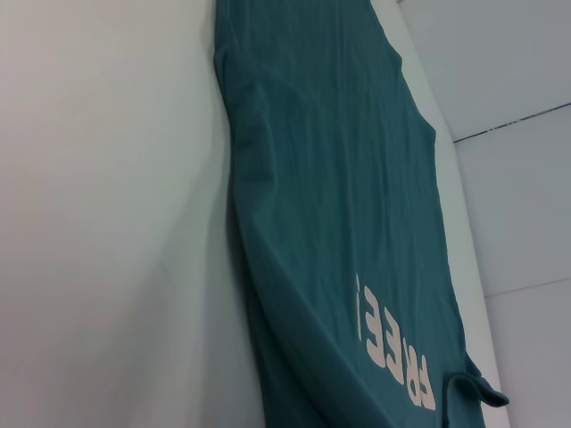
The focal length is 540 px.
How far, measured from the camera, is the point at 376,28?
27.05 inches

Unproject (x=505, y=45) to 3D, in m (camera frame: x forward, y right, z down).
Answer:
(1.008, 0.414, -0.316)

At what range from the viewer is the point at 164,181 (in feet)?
0.69

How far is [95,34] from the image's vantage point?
0.20 metres

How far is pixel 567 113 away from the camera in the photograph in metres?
1.09

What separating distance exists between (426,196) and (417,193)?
46 mm

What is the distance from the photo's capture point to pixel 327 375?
0.24 metres

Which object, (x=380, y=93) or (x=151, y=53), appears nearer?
(x=151, y=53)

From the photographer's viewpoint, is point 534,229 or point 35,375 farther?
point 534,229

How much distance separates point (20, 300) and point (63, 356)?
20 mm

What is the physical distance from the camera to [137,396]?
0.560 feet

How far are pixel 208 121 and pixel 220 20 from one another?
7.1 centimetres

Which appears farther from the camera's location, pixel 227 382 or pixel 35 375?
pixel 227 382

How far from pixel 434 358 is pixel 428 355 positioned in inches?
0.92

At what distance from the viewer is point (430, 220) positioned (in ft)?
2.23

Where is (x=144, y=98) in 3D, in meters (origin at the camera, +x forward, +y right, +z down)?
(0.213, -0.053, -0.047)

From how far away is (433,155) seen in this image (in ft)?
2.66
